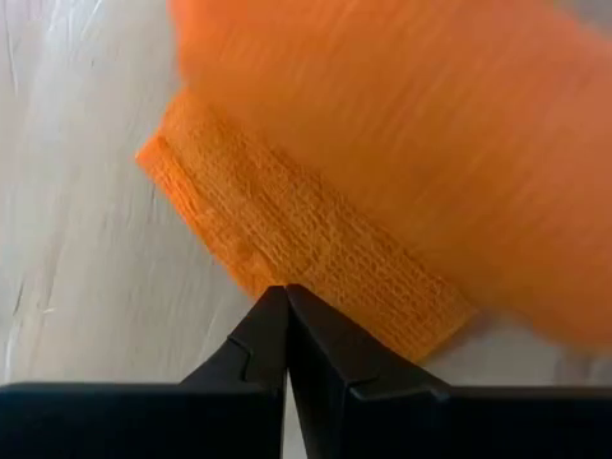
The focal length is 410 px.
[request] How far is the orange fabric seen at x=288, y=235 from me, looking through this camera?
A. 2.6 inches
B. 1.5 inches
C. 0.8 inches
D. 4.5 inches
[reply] D. 4.5 inches
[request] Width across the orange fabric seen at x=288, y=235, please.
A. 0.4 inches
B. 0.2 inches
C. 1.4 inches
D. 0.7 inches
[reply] C. 1.4 inches
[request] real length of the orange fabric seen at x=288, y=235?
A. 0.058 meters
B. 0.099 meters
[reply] B. 0.099 meters
